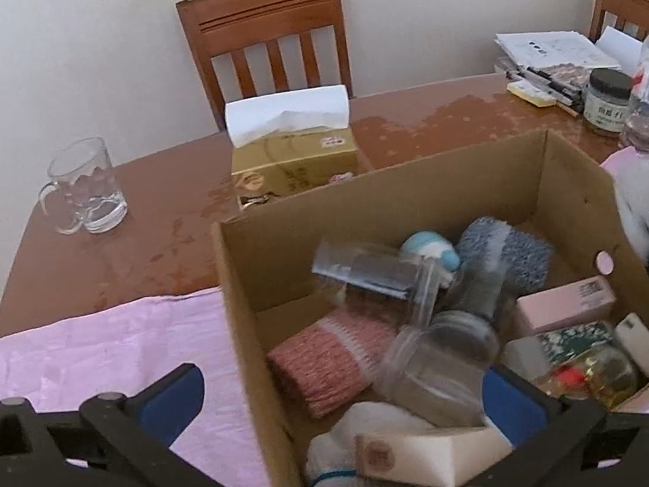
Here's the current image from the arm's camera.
Query: Actual length of the pink knitted roll, please. (in centimeters) Leave out the unit.
Result: 9
Query: How far away from the viewer does the pink knitted roll sit in centimeters? Leave out the unit.
Result: 29
Query: How far would I have to move to get from the cardboard box located at (273, 167) to the pink cloth located at (120, 348) in a straight line in centimeters? Leave out the unit.
Result: 23
Query: Need depth of the cardboard box located at (273, 167) from the camera. (in centimeters) Leave out the unit.
Result: 44
